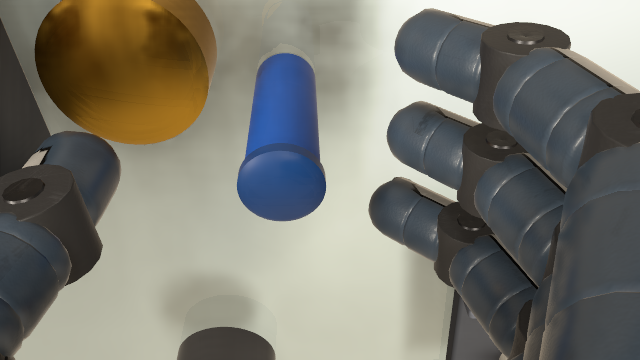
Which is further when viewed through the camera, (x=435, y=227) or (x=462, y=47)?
(x=435, y=227)

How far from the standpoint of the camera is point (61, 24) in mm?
130

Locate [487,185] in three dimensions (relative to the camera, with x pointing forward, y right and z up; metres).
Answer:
(0.109, 0.034, -0.001)

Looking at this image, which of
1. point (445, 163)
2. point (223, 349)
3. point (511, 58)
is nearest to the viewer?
point (511, 58)

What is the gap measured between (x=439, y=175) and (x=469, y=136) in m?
0.01

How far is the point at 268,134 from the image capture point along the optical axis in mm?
123

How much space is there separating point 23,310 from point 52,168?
0.03 metres

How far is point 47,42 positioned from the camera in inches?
5.24

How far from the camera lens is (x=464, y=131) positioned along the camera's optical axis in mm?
119

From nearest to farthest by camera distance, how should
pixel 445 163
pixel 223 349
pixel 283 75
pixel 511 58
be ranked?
pixel 511 58
pixel 445 163
pixel 283 75
pixel 223 349

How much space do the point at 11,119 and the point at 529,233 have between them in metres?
0.14

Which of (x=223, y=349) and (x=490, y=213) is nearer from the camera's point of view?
(x=490, y=213)

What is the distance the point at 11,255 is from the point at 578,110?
0.10 metres

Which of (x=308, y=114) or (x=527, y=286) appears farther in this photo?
(x=308, y=114)

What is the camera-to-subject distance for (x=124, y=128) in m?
0.15

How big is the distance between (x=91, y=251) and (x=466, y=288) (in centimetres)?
8.3

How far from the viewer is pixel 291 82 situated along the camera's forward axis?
143mm

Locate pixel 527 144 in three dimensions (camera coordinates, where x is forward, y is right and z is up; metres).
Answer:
(0.092, 0.035, 0.006)

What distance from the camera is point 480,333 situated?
0.737 feet

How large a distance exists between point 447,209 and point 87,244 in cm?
8.4

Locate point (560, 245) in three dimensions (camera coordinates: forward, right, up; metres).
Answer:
(0.067, 0.030, -0.008)

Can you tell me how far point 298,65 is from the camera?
0.503 feet

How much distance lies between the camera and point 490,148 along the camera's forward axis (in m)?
0.11
